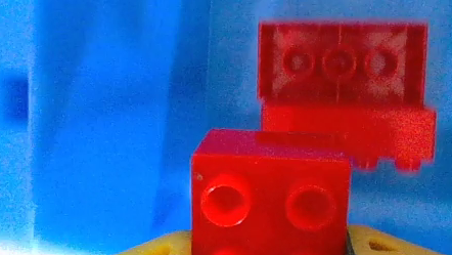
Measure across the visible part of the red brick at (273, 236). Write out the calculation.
Real size ≈ 3.1 cm
Edge pixels: (191, 236), (346, 236)
Apparent size = 346 − 191 = 155 px
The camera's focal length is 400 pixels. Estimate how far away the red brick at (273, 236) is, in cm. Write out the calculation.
Depth = focal length × real size / apparent size = 400 × 3.1 / 155 = 8.0 cm
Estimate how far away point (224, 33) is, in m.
0.184
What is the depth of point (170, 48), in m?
0.150
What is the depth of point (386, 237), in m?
0.084
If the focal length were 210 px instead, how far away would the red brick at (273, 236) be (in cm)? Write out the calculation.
Depth = focal length × real size / apparent size = 210 × 3.1 / 155 = 4.2 cm
